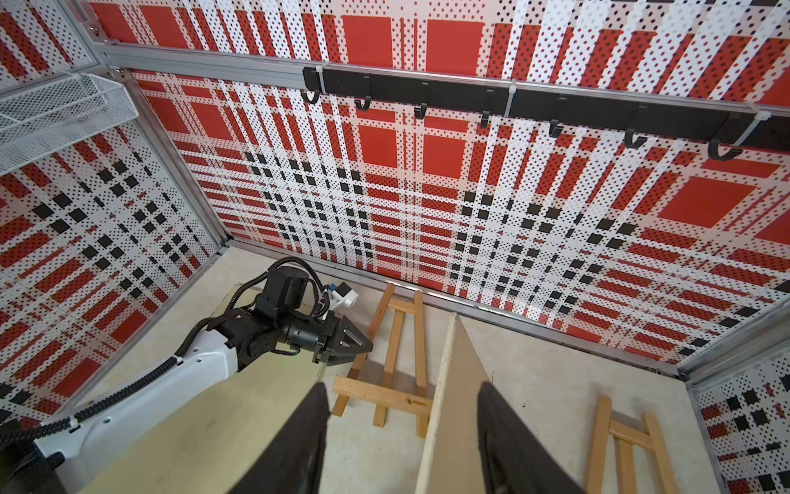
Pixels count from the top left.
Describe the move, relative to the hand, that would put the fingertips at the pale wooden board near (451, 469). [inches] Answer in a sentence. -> That's 1.7 inches right, 7.0 inches down and 2.7 inches forward.
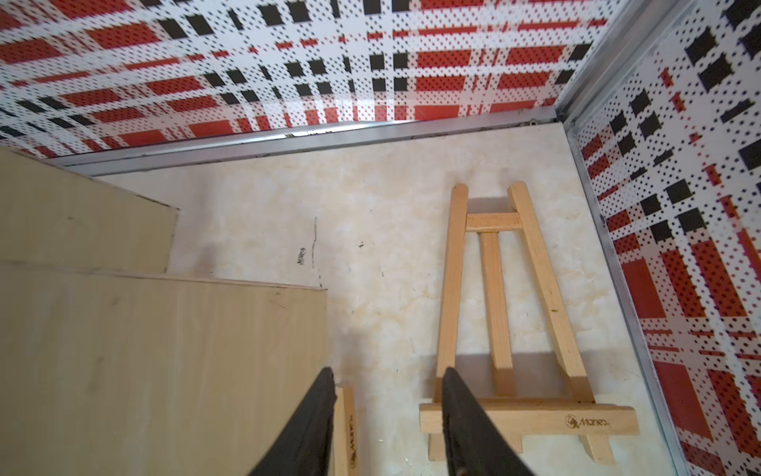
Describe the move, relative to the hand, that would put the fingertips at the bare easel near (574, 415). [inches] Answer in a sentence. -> That's 6.8 inches right, 6.2 inches down and 3.4 inches forward.
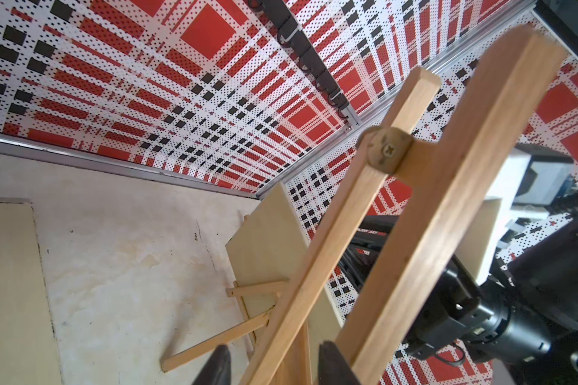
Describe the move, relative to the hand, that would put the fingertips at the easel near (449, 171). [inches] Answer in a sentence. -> That's 2.5 inches right, 2.4 inches up and 0.9 inches forward.
